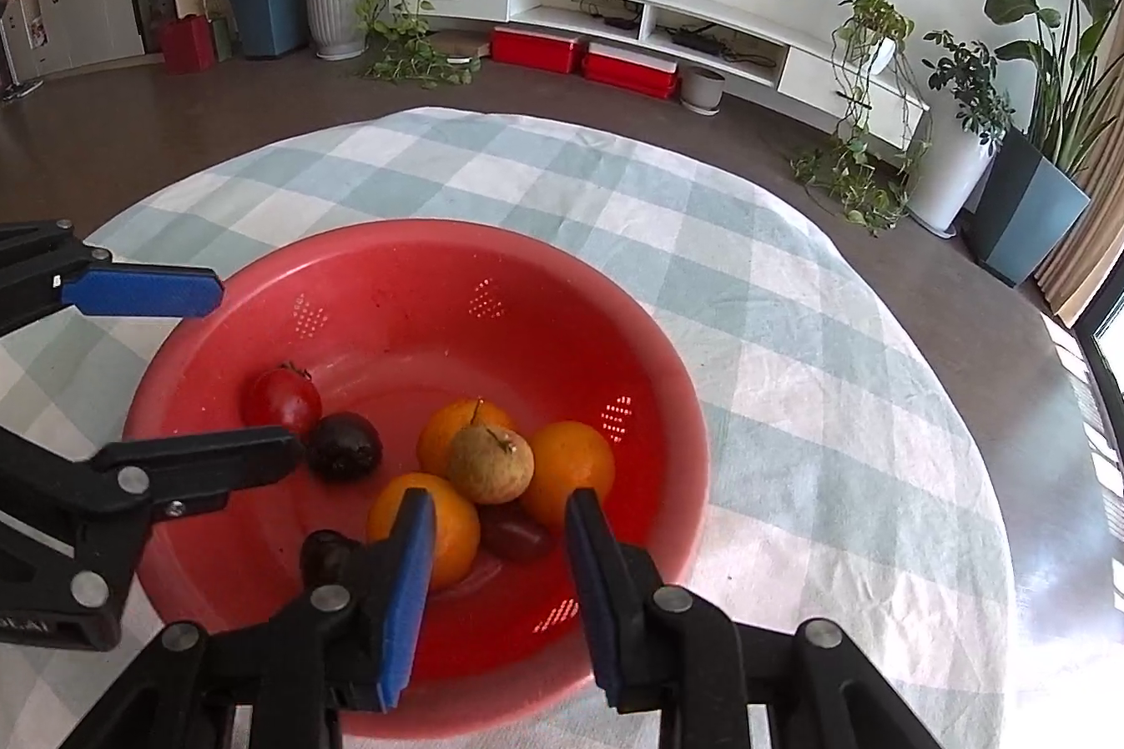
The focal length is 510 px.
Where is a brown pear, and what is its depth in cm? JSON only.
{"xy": [488, 470], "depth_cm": 15.2}
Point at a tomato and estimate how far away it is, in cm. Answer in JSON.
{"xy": [279, 399], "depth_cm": 18.5}
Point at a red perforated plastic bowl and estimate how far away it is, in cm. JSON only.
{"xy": [405, 316], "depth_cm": 22.9}
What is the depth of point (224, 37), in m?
1.947
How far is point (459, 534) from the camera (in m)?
0.156
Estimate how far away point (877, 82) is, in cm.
109.5
